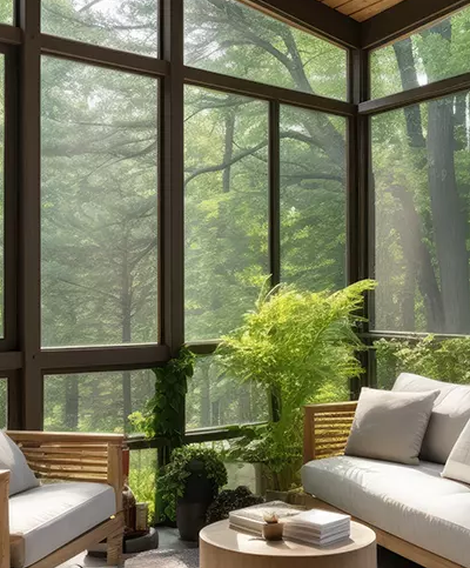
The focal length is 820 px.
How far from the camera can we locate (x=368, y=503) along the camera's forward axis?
4219 millimetres

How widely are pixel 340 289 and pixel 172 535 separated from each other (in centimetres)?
231

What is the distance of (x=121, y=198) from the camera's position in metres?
5.27

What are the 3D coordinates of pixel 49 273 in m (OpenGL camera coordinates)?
(-1.11, 0.06, -5.00)

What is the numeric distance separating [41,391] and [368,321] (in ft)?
8.42

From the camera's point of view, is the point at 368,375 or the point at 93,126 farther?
the point at 368,375

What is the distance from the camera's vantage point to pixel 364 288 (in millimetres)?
5820

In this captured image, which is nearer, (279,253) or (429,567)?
(429,567)

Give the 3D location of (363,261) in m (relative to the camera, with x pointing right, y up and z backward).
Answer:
(1.00, 0.17, -6.32)

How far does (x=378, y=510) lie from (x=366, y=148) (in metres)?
3.17

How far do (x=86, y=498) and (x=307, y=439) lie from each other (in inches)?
63.0

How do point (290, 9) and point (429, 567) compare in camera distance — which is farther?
point (290, 9)

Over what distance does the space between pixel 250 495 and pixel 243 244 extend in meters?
1.78

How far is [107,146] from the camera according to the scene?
5.22 m

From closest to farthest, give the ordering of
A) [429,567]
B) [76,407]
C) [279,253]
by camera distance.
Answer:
[429,567]
[76,407]
[279,253]

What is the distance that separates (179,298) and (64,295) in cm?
77

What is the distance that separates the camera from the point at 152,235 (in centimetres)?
541

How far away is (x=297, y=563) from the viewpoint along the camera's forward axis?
3.20m

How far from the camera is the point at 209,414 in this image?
5.57 m

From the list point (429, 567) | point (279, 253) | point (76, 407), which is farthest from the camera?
point (279, 253)

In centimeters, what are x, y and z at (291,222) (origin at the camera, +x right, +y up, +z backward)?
(42, 45, -604)

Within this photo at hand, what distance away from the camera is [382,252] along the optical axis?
6.18m

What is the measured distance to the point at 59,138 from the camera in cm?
503
